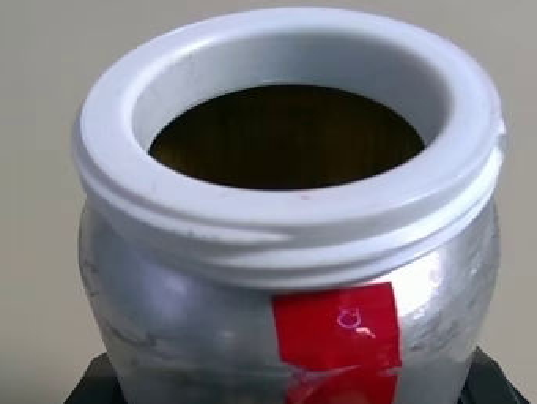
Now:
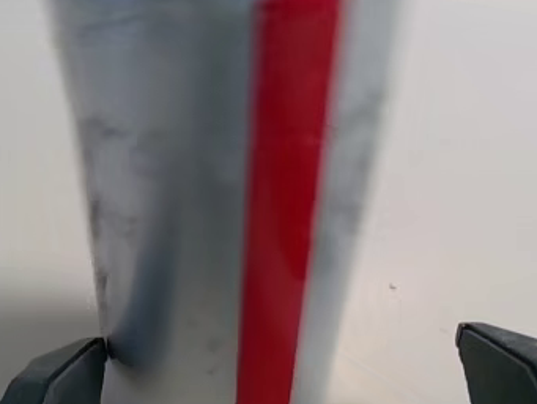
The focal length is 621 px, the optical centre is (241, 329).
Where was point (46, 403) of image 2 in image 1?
on the gripper
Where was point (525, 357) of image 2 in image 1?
on the gripper
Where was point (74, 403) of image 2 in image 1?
on the gripper
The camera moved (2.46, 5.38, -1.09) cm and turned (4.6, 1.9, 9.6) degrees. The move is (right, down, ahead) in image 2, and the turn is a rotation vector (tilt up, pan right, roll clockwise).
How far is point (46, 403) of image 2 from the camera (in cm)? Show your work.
Same point in image 1: it moves with the camera, so can't triangulate
Depth by eye ≈ 9.2 cm
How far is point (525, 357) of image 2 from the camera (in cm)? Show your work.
Same point in image 1: it moves with the camera, so can't triangulate
Depth by eye ≈ 9.9 cm
